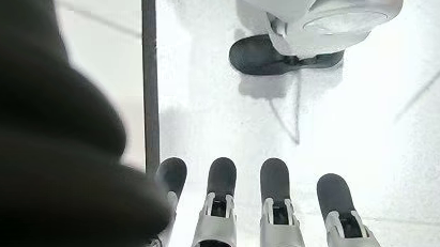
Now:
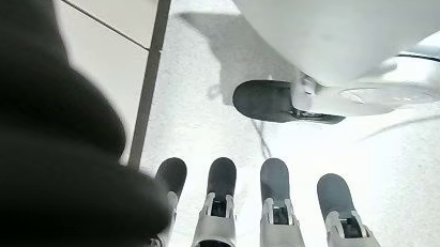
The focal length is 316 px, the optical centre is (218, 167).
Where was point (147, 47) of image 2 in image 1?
[141, 36]
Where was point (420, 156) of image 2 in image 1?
[426, 79]
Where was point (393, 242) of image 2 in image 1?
[415, 169]
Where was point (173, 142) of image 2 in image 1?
[186, 121]
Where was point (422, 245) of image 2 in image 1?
out of view
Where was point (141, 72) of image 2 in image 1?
[141, 60]
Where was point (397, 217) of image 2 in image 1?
[415, 144]
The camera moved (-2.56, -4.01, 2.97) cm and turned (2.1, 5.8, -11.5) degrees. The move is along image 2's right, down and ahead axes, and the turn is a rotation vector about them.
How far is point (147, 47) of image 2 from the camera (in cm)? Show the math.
In image 1: (141, 36)
Lens distortion: small
Without the rotation = (141, 36) rotated by (-2.1, -5.8, 11.5) degrees = (135, 30)
Parallax in y = 30 - 47 = -17 px
Pixels from centre = 30 - 167 = -137 px
Depth = (focal length * move down - pixels from centre * move ahead) / parallax = (316 * (-4.01) - (-137) * 2.97) / (-17) = (-1267.16 - (-406.89)) / (-17) = -860.27 / (-17) = 50.6 cm
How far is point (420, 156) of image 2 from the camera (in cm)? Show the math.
In image 1: (426, 79)
Lens distortion: small
Without the rotation = (426, 79) rotated by (-2.1, -5.8, 11.5) degrees = (393, 133)
Parallax in x = 393 - 420 = -27 px
Pixels from centre = 393 - 218 = 175 px
Depth = (focal length * move right - pixels from centre * move ahead) / parallax = (316 * (-2.56) - 175 * 2.97) / (-27) = (-808.96 - 519.75) / (-27) = -1328.71 / (-27) = 49.2 cm
